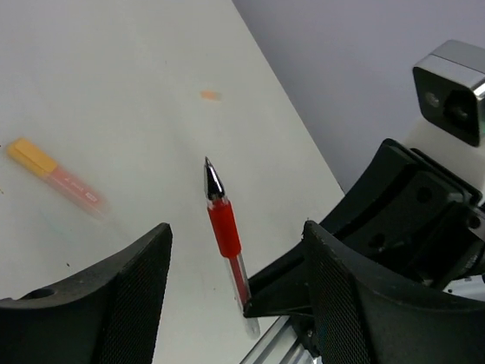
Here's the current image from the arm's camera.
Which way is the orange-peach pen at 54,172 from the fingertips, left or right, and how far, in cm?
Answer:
18.8 cm to the left
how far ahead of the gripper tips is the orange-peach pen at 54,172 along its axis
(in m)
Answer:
roughly 0.153 m
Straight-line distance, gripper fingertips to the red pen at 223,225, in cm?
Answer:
roughly 0.7 cm
